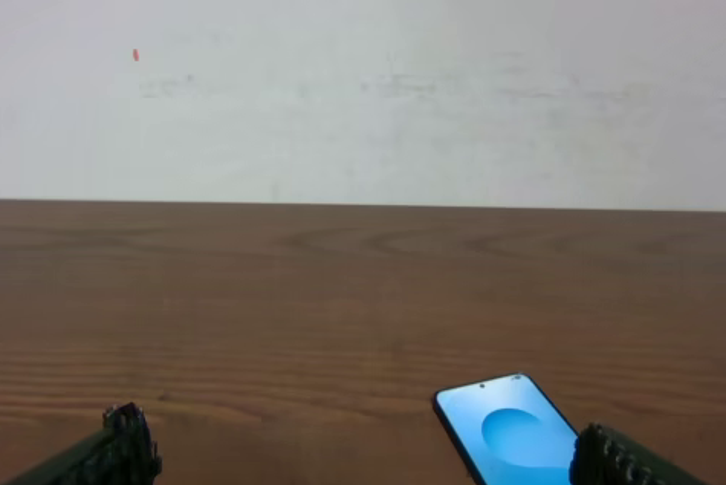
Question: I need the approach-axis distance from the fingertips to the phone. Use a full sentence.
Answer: The approach depth from the fingertips to the phone is about 16.0 cm.

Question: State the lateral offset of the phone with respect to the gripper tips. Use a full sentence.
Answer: Laterally, the phone lies away from the gripper tips by 9.4 cm right.

